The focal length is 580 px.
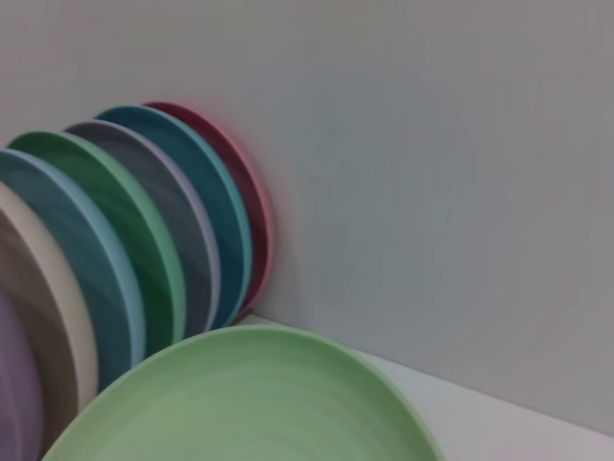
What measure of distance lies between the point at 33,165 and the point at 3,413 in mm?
142

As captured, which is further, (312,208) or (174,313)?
(312,208)

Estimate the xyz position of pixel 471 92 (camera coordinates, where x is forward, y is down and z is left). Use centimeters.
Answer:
(35.7, -8.5, -9.6)

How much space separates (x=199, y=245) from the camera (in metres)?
0.410

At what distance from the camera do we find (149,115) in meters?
0.443

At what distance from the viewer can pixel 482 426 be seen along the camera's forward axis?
0.401 meters

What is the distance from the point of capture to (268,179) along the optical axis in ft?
1.555

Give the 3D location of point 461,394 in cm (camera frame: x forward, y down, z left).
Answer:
(43.3, 12.0, -11.0)

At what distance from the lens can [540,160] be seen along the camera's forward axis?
348 mm

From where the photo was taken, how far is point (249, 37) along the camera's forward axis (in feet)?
1.388

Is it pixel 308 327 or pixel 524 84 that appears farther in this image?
pixel 308 327

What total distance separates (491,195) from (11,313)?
287mm

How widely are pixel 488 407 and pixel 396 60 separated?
0.819 feet

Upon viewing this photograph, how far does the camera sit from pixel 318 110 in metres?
0.420

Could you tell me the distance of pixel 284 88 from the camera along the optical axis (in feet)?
1.401

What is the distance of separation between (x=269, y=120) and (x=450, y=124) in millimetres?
144

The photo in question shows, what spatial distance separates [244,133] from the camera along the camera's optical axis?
0.466m

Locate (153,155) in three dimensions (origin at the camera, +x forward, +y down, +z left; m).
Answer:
(0.406, -0.054, 0.111)

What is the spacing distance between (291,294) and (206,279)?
11.8cm

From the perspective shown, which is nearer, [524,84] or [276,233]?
[524,84]

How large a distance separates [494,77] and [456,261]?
12.6 cm
